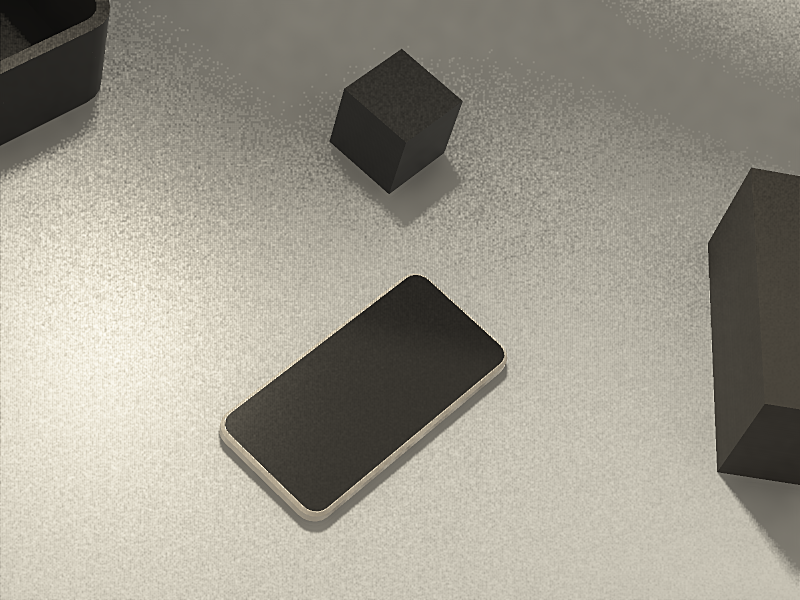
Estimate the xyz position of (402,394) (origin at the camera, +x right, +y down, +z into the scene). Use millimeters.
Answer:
(1, 47, 972)

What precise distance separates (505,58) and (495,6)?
0.130 ft

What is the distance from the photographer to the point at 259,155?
104.8 cm

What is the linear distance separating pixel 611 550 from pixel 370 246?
0.674 ft

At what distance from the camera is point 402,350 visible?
987 millimetres

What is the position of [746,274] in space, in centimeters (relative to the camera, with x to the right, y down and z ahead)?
(17.7, -1.3, 100.0)

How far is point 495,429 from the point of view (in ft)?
3.22

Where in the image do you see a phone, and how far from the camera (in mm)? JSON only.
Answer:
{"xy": [362, 396], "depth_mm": 967}

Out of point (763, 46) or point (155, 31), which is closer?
point (155, 31)

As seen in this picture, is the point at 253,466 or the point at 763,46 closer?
the point at 253,466

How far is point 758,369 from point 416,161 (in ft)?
0.72

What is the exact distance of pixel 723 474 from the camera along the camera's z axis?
995mm

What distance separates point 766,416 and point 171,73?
372 mm

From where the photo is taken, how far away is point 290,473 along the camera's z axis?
935mm

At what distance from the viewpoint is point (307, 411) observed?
956 mm

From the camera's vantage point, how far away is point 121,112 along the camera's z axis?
104.5cm

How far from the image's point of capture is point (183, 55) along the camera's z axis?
107.5cm

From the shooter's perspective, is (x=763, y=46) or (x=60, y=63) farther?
(x=763, y=46)
